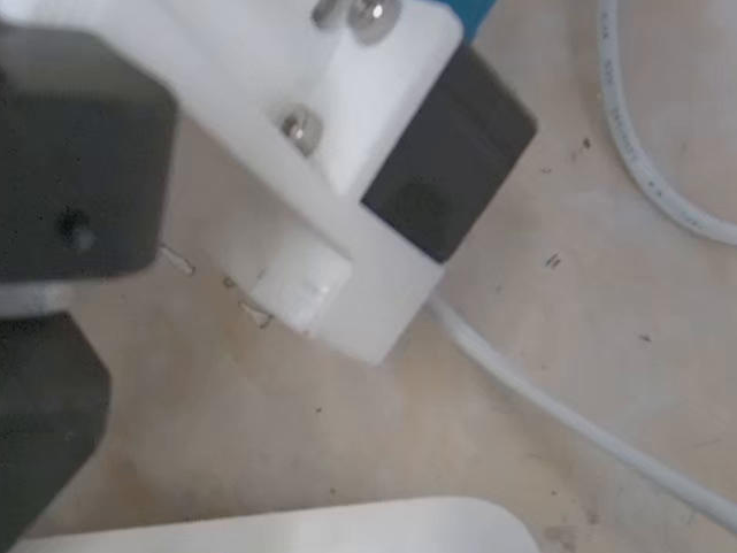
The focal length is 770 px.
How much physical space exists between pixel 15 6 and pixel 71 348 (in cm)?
3.3

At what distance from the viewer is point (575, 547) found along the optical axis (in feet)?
0.560

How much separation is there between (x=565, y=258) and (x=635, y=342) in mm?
23

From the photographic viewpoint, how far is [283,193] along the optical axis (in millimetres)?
108

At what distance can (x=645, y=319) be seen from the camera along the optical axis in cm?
19.5

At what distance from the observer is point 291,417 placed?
6.32 inches

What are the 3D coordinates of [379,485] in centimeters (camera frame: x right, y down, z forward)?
(0.1, 4.1, 16.2)

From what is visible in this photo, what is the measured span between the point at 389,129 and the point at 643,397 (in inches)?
4.09

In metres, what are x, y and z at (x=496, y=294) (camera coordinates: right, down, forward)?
(0.026, 0.005, 0.186)

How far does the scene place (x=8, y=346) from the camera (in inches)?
2.92

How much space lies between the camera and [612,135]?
0.210 meters

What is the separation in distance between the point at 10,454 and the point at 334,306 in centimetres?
6.1

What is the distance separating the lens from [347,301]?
4.89 inches

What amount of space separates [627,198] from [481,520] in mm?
89

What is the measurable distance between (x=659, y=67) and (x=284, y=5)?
0.141 meters

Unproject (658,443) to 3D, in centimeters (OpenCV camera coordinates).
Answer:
(5.9, 3.5, 18.5)

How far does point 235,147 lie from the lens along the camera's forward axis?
97mm

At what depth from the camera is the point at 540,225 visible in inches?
7.71
